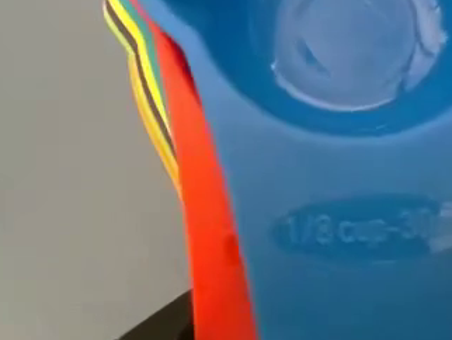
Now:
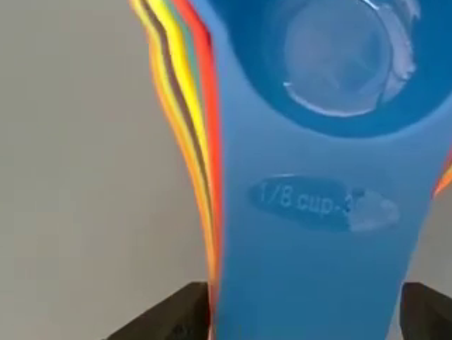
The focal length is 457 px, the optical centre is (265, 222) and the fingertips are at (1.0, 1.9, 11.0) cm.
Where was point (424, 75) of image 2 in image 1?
out of view
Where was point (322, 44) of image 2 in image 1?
[319, 21]
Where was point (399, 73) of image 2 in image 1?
[427, 45]
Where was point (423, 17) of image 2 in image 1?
out of view
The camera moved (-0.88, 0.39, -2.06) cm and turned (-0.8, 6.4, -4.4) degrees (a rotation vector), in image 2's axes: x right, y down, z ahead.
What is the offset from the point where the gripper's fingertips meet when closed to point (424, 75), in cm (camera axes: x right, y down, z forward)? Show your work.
In image 1: out of view, so can't triangulate
Estimated depth: about 9.2 cm
Right of the camera = (x - centre x) * depth / focal length = (424 - 265) * 9.2 / 457 = 3.2 cm
Down from the camera = (y - centre y) * depth / focal length = (75 - 222) * 9.2 / 457 = -3.0 cm
From the fingertips = (right, down, depth) - fingertips = (3.2, -3.0, 9.2) - (1.0, 1.9, 11.0) = (2.2, -4.9, -1.8) cm
Between the fingers? no
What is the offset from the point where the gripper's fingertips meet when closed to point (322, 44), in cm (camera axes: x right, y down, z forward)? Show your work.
In image 1: (319, 21)
Lens distortion: small
Without the rotation = (319, 21) rotated by (0.8, -6.4, 4.4) degrees = (283, 18)
Shift in x = 283 - 322 = -39 px
Pixels from centre = 283 - 265 = 18 px
Depth = (focal length * move right - pixels from centre * move ahead) / shift = (457 * (-0.88) - 18 * (-2.06)) / (-39) = (-402.16 - (-37.08)) / (-39) = -365.08 / (-39) = 9.4 cm
Right of the camera = (x - centre x) * depth / focal length = (322 - 265) * 9.4 / 457 = 1.2 cm
Down from the camera = (y - centre y) * depth / focal length = (44 - 222) * 9.4 / 457 = -3.7 cm
From the fingertips = (right, down, depth) - fingertips = (1.2, -3.7, 9.4) - (1.0, 1.9, 11.0) = (0.2, -5.6, -1.6) cm
Between the fingers? no
